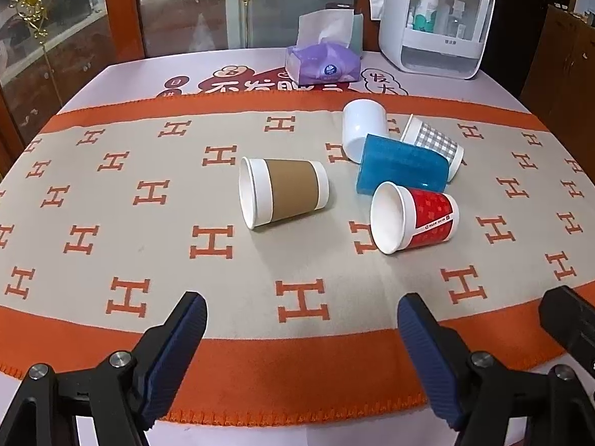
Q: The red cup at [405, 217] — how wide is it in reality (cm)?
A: I'd put it at 5.9 cm.
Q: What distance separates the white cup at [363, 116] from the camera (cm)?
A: The depth is 41.9 cm.
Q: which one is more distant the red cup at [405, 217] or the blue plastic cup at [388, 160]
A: My answer is the blue plastic cup.
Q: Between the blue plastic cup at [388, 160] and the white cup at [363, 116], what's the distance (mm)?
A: approx 106 mm
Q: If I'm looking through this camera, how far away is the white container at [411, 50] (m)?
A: Roughly 0.654 m.
